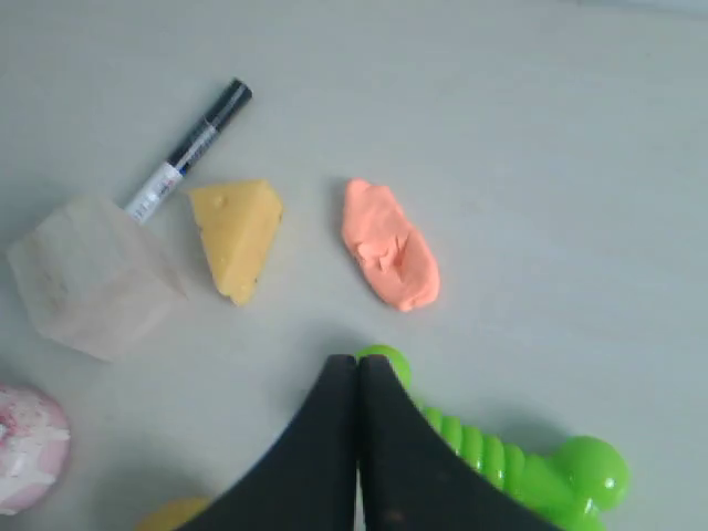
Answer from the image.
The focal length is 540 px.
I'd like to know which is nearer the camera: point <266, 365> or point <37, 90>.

point <266, 365>

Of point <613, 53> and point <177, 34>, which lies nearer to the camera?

point <613, 53>

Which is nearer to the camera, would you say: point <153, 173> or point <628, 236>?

point <628, 236>

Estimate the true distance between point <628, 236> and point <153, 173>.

about 316 millimeters

